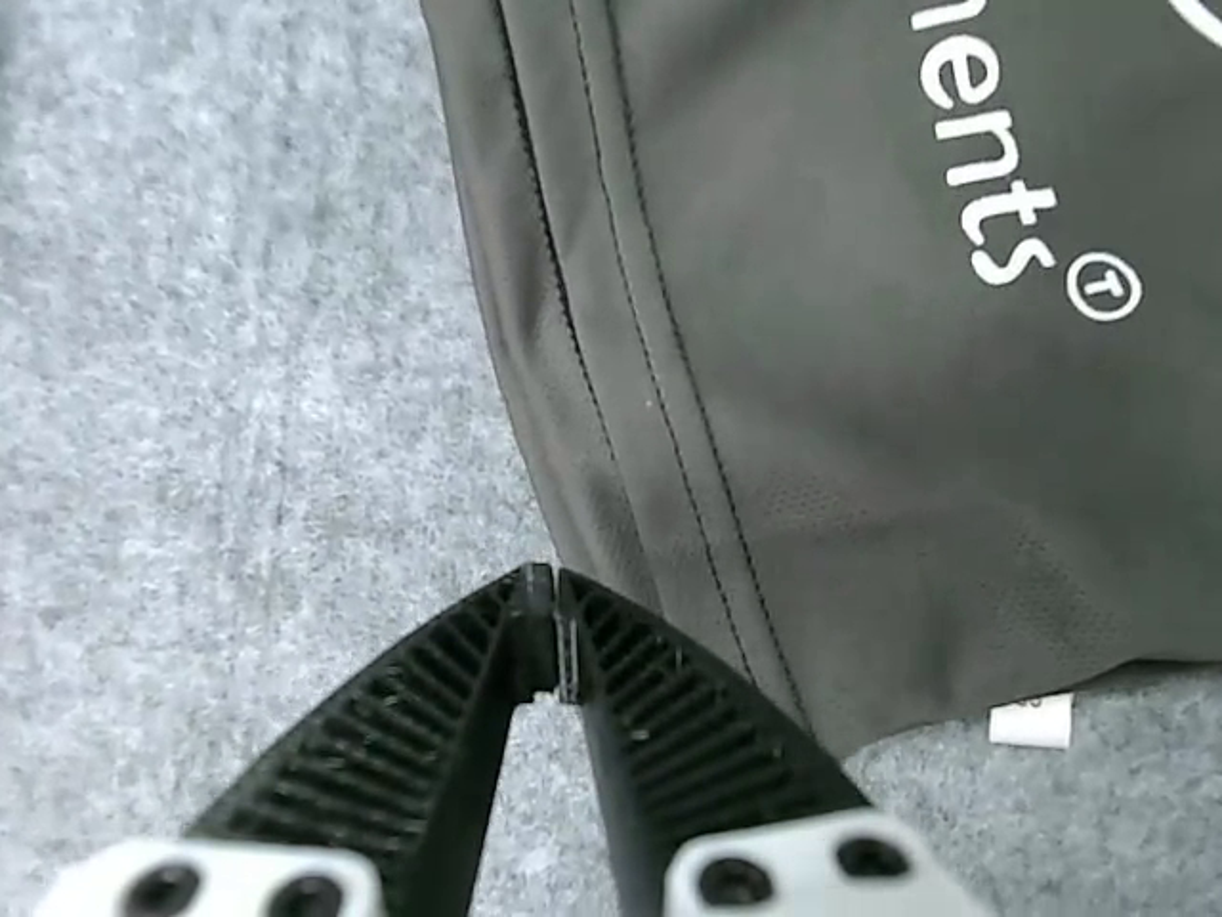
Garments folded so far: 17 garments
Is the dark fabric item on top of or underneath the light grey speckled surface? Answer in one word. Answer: Top
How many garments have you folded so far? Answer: I have folded 17 garments so far.
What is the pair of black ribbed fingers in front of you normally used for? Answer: They are normally used for gripping and picking up objects.
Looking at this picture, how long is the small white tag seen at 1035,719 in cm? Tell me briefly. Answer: Approximately 1.4cm.
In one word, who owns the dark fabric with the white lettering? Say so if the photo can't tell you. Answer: Unknown
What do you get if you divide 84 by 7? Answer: Dividing 84 by 7 gives 12.
